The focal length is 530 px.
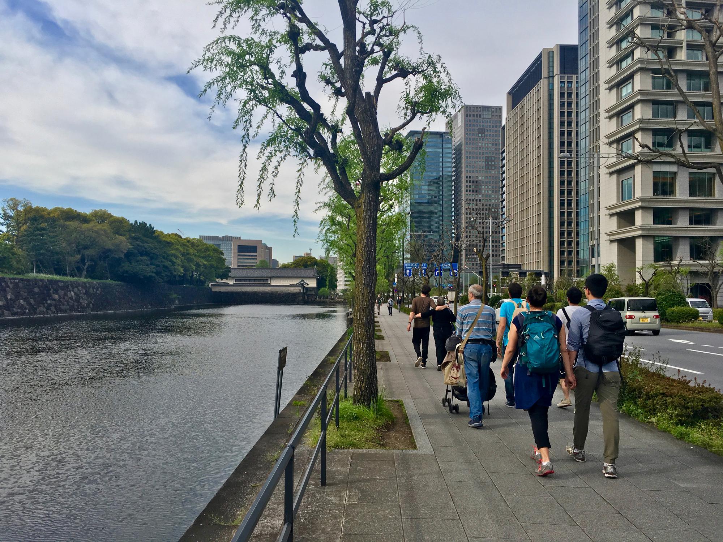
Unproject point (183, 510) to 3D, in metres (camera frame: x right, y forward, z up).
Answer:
(-2.06, 6.10, -2.77)

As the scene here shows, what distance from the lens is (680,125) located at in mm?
48469

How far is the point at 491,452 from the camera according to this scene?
5691mm

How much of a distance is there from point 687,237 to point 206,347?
4564 centimetres

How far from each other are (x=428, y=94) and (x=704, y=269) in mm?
50074

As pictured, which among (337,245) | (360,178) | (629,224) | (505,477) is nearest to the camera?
(505,477)

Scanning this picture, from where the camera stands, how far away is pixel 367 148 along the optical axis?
7.96m

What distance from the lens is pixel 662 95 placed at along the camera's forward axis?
4838 cm

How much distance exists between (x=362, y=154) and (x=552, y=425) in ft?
15.4

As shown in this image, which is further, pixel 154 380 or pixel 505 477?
pixel 154 380

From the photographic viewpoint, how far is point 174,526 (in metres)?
5.71

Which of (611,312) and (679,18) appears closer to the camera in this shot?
(611,312)

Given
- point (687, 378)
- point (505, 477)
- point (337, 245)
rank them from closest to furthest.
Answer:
point (505, 477) → point (687, 378) → point (337, 245)

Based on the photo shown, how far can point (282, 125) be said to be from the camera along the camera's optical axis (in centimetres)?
855

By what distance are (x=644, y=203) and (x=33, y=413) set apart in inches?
1997

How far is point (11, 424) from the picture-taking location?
998 centimetres

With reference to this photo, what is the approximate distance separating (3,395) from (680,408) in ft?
46.0

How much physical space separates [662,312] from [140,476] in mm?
30195

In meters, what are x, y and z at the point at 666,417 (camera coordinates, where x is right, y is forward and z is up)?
(3.87, 6.70, -1.86)

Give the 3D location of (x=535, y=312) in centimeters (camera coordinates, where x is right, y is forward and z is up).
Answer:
(169, 511, -40)

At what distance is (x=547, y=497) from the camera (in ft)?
14.5

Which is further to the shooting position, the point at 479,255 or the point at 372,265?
the point at 479,255

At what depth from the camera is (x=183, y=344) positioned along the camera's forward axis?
24656 mm
